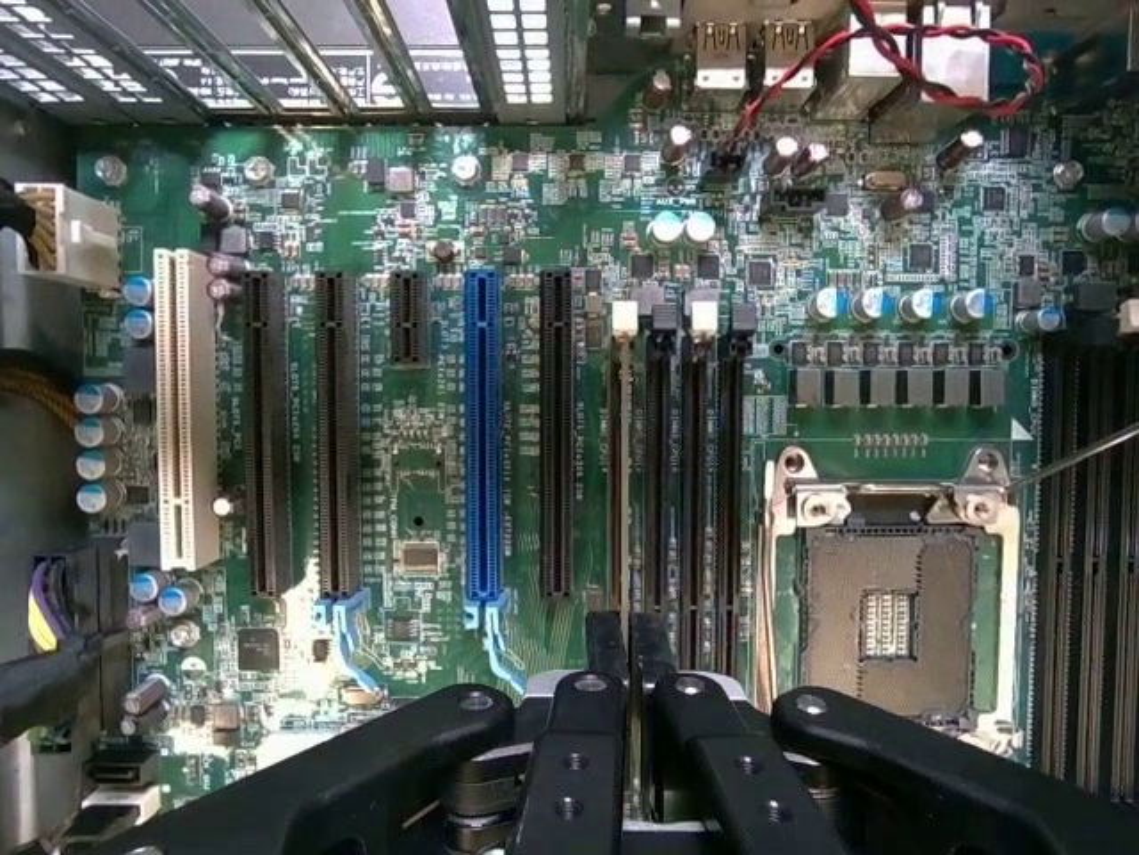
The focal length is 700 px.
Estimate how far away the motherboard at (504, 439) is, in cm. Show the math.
Actual size ~ 26.9 cm
Edges: (80, 463), (1040, 410)
Apparent size = sqrt((1040 - 80)**2 + (463 - 410)**2) = 961 px
Distance = focal length * actual size / apparent size = 700 * 26.9 / 961 = 19.6 cm
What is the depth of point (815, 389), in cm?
19.3
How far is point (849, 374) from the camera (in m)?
0.193
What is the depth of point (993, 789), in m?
0.081
